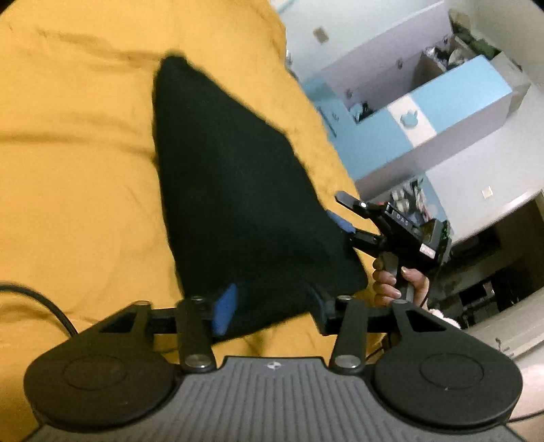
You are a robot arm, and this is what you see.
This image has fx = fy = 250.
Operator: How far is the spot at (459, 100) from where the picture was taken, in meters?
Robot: About 1.310 meters
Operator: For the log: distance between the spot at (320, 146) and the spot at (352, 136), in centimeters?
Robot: About 131.0 centimeters
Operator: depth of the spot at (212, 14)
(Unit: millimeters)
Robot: About 629 millimeters
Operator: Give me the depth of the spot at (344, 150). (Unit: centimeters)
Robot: About 185.3 centimeters
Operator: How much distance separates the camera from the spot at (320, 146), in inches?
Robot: About 27.5 inches
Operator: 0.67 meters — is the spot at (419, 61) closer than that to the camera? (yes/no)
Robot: No
